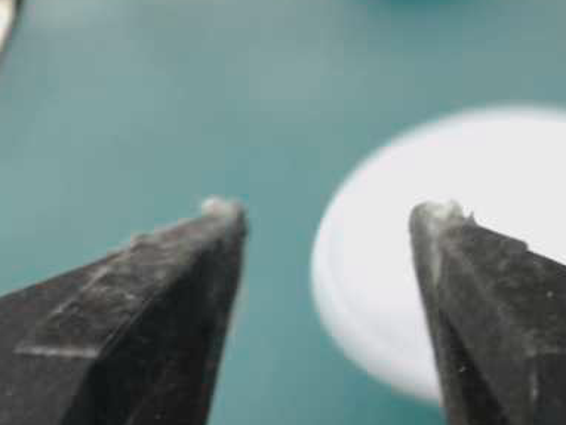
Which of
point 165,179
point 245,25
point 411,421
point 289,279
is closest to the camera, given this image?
point 411,421

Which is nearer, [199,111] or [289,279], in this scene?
[289,279]

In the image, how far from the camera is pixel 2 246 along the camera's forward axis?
1.813 feet

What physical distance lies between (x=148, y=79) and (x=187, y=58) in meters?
0.029

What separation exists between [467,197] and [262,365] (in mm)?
124

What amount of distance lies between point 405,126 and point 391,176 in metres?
0.110

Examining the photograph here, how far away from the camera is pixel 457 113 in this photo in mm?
540

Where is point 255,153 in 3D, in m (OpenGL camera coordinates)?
(-0.016, 0.034, -0.557)

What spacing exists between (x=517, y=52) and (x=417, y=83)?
6.3 centimetres

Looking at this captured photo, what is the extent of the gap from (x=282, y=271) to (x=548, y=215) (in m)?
0.135

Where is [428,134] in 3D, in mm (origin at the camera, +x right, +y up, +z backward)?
(68, 37, -448)

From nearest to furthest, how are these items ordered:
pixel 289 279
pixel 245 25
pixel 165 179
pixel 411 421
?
pixel 411 421
pixel 289 279
pixel 165 179
pixel 245 25

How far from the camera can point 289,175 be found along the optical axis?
1.759ft

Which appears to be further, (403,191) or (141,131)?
(141,131)

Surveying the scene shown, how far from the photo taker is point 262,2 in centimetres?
67.2

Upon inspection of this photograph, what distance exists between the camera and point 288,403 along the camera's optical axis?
1.410 feet

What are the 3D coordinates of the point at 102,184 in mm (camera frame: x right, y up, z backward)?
(-105, 17, -570)

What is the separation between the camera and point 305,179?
20.87 inches

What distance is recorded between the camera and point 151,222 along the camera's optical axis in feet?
1.759

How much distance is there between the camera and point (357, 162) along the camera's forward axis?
0.530m

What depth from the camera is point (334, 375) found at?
0.434 metres

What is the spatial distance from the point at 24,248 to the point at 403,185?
0.227m

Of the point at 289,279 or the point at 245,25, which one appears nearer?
the point at 289,279
